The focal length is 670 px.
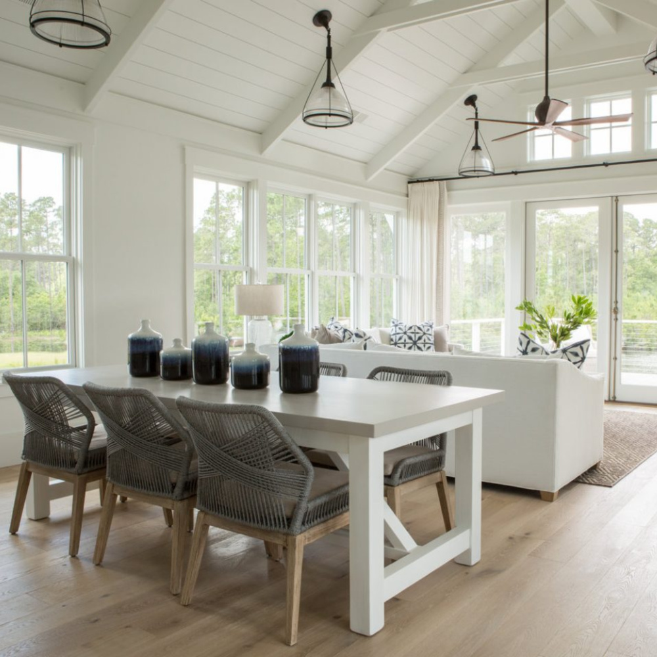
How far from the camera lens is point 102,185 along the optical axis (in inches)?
194

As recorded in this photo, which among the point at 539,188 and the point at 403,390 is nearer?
the point at 403,390

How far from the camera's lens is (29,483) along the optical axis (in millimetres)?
3246

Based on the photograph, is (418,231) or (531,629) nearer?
(531,629)

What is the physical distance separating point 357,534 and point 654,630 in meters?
1.08

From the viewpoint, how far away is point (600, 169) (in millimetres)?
7520

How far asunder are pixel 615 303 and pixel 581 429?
13.0 ft

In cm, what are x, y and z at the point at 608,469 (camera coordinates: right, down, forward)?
(186, 94, 443)

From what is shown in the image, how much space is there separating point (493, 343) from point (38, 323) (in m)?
5.57

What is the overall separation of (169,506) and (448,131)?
22.2ft

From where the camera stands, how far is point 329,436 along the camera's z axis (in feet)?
7.54

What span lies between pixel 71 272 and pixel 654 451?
450 centimetres

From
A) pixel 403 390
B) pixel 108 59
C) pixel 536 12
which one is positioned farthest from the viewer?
pixel 536 12

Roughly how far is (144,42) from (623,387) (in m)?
6.09

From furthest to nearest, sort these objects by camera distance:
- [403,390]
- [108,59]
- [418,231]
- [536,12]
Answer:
[418,231]
[536,12]
[108,59]
[403,390]

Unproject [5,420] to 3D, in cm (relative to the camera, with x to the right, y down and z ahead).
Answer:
(-218, 62, 449)

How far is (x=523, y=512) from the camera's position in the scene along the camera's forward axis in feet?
11.7

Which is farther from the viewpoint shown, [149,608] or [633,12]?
[633,12]

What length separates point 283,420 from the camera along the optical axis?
7.68 feet

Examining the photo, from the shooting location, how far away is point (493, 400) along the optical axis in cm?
278

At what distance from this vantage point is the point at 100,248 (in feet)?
16.1

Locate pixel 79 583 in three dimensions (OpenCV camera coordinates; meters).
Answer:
(-0.99, 1.02, 2.65)

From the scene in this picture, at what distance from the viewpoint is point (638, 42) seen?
6.23 m
